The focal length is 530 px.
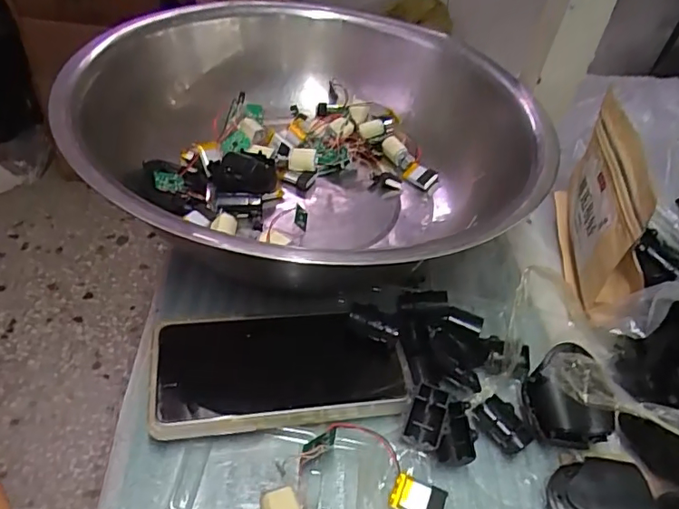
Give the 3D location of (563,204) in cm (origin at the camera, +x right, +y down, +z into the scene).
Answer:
(22.1, -5.0, 52.3)

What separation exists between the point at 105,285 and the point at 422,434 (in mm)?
1175

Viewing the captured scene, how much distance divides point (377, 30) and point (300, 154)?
0.167 m

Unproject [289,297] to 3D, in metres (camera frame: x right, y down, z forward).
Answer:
(-0.036, 0.031, 0.386)

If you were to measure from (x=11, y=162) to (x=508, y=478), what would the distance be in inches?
68.90

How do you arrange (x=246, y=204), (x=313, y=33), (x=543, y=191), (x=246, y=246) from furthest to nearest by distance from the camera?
(x=313, y=33)
(x=246, y=204)
(x=543, y=191)
(x=246, y=246)

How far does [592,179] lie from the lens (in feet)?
1.461

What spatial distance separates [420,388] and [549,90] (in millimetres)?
284

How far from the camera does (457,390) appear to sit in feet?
1.181

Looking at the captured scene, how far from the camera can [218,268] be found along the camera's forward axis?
0.385m

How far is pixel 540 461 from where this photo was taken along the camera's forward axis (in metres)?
0.335

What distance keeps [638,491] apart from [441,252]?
0.184 m

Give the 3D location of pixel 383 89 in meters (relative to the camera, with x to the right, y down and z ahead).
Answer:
(0.046, -0.169, 0.542)

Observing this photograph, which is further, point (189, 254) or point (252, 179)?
point (252, 179)

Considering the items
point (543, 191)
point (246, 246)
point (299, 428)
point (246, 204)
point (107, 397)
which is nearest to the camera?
point (246, 246)

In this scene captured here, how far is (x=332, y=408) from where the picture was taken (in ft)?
1.077

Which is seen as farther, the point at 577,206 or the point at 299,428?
the point at 577,206

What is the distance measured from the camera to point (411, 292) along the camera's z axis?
0.419 m

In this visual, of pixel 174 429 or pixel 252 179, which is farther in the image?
pixel 252 179

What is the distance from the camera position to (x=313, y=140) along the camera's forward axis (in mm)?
515

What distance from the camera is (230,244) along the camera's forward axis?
0.954 ft

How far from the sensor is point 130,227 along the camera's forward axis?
1.467 metres

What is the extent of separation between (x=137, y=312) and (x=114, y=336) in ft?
0.286
